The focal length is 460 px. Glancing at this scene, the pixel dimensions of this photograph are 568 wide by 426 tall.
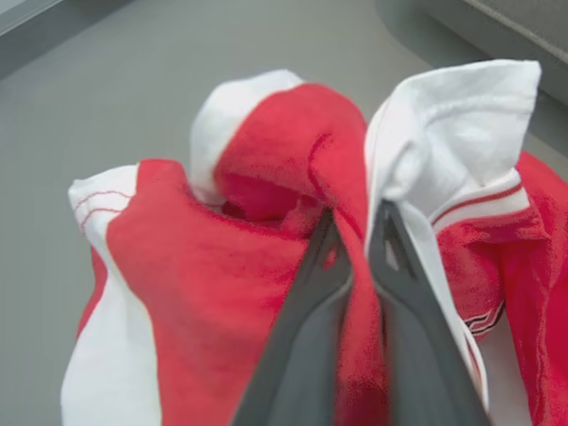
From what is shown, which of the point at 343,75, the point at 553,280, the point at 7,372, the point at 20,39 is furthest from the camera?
the point at 20,39

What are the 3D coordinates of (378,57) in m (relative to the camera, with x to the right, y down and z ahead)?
(0.109, -0.180, 0.511)

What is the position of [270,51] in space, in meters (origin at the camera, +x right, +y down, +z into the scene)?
(-0.015, -0.189, 0.532)

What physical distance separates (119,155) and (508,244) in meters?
0.390

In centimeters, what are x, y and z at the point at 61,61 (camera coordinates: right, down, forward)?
(-25.8, -17.8, 55.9)

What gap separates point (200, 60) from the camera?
1.760ft

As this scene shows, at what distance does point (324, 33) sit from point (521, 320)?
1.335ft

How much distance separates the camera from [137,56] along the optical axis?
0.550 meters

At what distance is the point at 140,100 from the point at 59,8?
200 millimetres

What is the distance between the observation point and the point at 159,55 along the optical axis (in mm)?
547

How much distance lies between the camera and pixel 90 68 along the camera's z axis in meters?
0.549

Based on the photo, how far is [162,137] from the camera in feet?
1.630

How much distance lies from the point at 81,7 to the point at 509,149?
0.612 metres

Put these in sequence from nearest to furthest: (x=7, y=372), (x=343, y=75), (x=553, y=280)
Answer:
(x=553, y=280) < (x=7, y=372) < (x=343, y=75)

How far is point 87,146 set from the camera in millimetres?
503

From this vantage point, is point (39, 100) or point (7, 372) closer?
point (7, 372)

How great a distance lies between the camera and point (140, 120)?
50.9cm

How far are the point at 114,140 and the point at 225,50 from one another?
0.161 meters

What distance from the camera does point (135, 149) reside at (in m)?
0.493

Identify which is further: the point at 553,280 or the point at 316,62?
the point at 316,62

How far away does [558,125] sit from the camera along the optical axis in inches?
17.41

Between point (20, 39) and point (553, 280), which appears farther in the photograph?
point (20, 39)

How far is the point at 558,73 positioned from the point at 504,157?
299 millimetres
